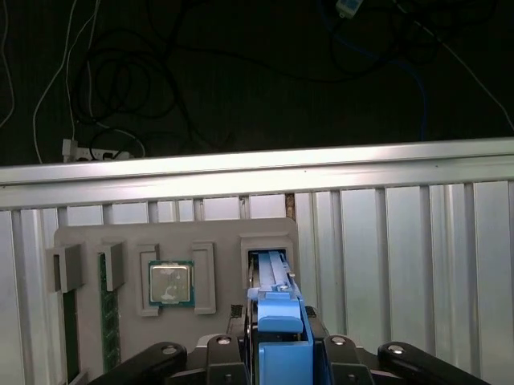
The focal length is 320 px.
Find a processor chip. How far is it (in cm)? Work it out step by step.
Location: (170, 276)
Endpoints: (171, 261), (171, 305)
Size in the image = 305 − 261 = 44 px
True size ≈ 3.7 cm
Depth = focal length × true size ÷ size in the image = 320 × 3.7 ÷ 44 = 26.9 cm
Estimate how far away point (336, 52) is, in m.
1.107
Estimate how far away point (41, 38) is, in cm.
109.4
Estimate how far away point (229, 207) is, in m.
0.280
